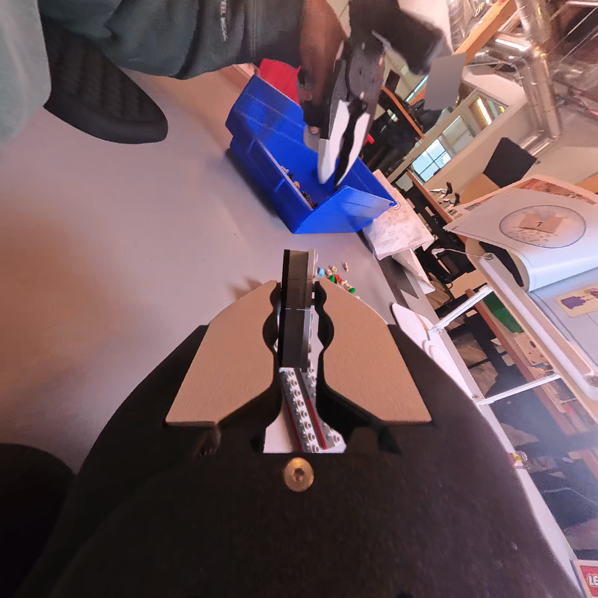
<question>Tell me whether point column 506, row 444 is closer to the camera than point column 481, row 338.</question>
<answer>yep</answer>
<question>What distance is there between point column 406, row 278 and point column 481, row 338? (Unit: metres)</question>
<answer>Roughly 1.264 metres in a straight line.</answer>
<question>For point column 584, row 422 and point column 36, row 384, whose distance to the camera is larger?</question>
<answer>Point column 584, row 422 is deeper.</answer>
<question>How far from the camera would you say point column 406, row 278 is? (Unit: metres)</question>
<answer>That's 0.619 metres.</answer>
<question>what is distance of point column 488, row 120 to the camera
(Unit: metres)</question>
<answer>Approximately 4.678 metres.</answer>
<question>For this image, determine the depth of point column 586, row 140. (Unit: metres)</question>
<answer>Point column 586, row 140 sits about 3.524 metres away.</answer>
